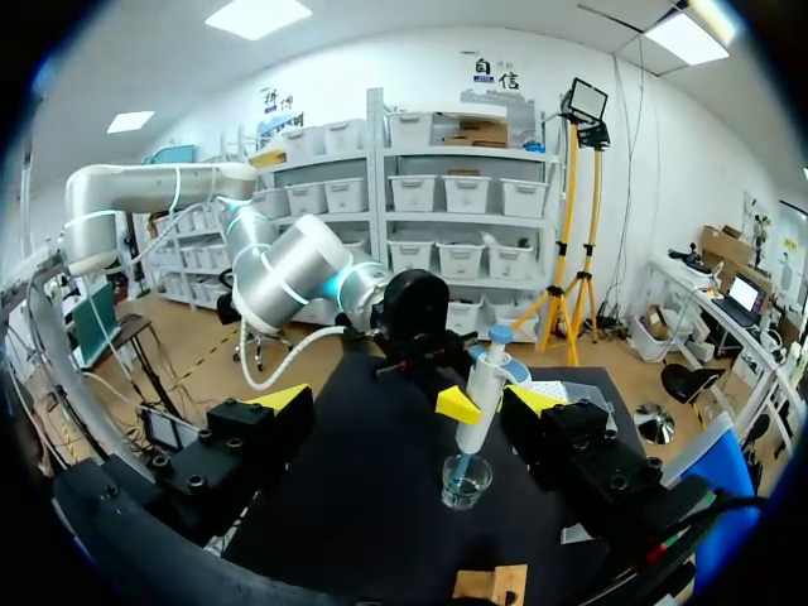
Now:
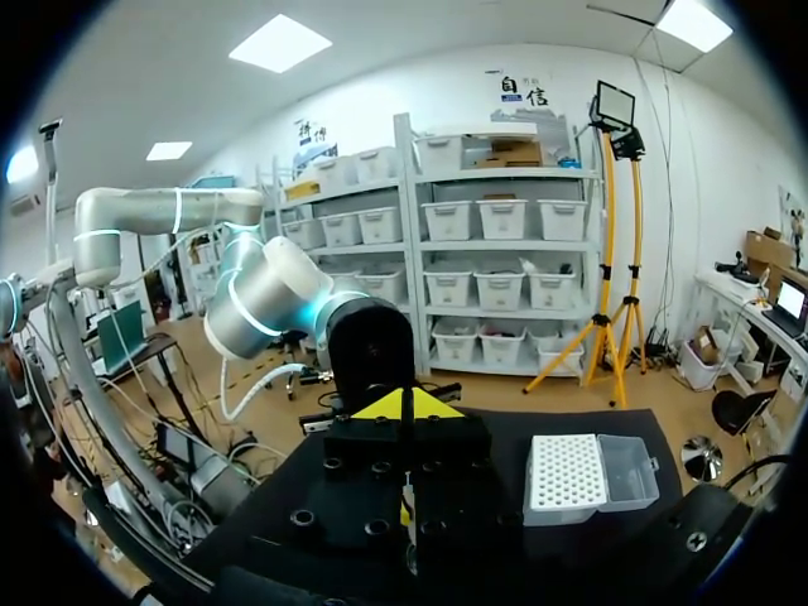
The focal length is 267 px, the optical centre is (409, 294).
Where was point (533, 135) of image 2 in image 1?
[502, 118]
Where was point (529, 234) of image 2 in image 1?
[491, 209]
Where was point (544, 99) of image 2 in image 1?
[516, 83]
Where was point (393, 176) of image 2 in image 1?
[362, 148]
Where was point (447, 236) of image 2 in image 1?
[412, 208]
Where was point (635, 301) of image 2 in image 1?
[588, 276]
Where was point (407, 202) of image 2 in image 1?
[374, 174]
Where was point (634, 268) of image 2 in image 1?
[588, 246]
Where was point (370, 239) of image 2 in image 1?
[335, 208]
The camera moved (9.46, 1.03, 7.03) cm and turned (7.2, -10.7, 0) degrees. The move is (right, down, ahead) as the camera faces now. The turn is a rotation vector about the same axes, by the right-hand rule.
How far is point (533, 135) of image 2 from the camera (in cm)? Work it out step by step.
Match in image 1: (502, 118)
Lens distortion: too large to triangulate
Estimated depth ≈ 129.1 cm
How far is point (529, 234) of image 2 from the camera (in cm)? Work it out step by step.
Match in image 1: (491, 209)
Lens distortion: too large to triangulate
Estimated depth ≈ 152.1 cm
